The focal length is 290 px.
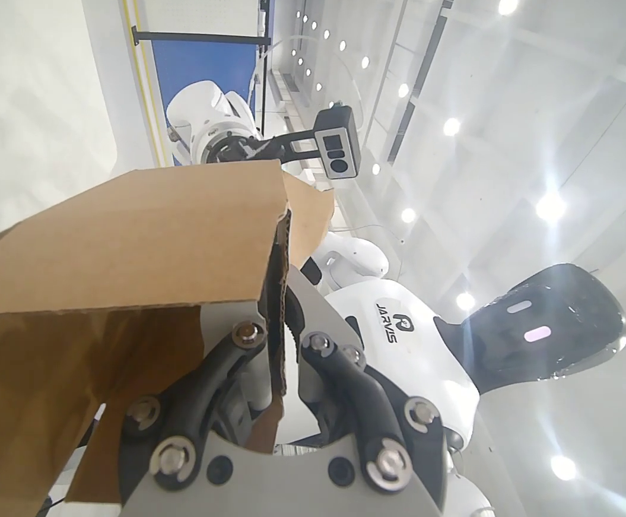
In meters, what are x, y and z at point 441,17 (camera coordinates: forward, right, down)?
(4.563, 2.028, -3.778)

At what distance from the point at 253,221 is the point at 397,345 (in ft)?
1.255

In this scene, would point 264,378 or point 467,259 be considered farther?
point 467,259

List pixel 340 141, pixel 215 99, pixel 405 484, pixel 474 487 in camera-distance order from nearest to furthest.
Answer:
pixel 405 484 < pixel 340 141 < pixel 215 99 < pixel 474 487

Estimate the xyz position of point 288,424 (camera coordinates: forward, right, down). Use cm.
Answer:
(41.6, -3.6, 25.2)

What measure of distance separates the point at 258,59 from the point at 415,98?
3768 mm

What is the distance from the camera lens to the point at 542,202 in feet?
13.335

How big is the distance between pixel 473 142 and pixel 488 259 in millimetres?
1853

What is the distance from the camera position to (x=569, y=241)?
12.740 feet

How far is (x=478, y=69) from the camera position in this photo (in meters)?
4.356

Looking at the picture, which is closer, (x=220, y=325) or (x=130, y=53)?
(x=220, y=325)

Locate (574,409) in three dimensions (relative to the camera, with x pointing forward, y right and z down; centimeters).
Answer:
(365.2, 338.9, 194.5)

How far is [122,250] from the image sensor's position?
0.080m

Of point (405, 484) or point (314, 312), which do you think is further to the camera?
point (314, 312)

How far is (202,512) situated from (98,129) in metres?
0.692

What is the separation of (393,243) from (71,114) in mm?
6024

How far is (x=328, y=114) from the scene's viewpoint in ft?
0.891

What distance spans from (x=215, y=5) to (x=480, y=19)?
3.919 m

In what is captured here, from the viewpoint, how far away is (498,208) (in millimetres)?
4500

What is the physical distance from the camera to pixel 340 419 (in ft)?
0.246

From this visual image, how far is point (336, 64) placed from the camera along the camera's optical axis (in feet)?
22.033

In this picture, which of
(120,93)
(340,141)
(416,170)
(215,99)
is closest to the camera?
(340,141)

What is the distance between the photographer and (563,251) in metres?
3.952
